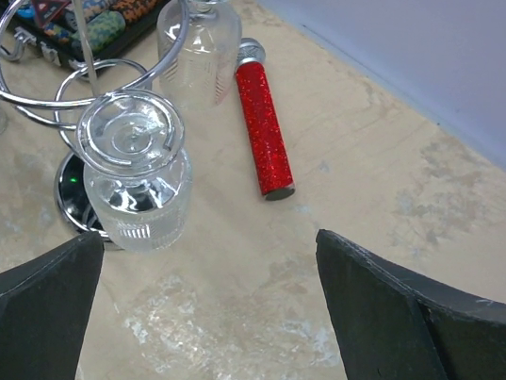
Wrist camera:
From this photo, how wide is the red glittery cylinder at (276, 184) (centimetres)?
Roughly 3.8 cm.
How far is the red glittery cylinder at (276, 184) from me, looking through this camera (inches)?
Roughly 16.5 in.
